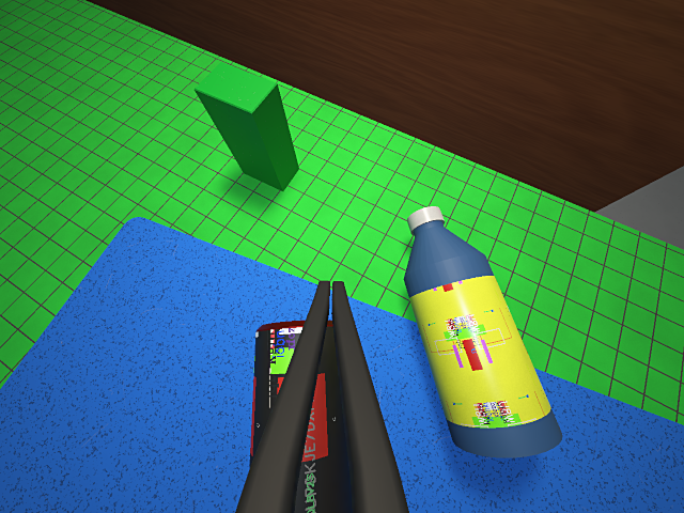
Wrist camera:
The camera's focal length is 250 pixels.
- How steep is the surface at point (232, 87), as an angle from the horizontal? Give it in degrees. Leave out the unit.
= 0
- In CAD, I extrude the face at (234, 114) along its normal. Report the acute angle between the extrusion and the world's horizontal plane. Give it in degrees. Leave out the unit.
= 0
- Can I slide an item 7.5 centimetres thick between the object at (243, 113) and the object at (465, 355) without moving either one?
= Yes.
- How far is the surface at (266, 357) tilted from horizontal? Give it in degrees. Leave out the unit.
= 33
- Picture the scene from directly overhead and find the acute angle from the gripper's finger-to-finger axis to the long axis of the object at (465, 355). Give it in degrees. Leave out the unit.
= 77
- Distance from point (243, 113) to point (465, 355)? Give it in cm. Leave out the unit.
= 23.1
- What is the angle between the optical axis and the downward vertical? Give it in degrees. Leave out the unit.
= 19
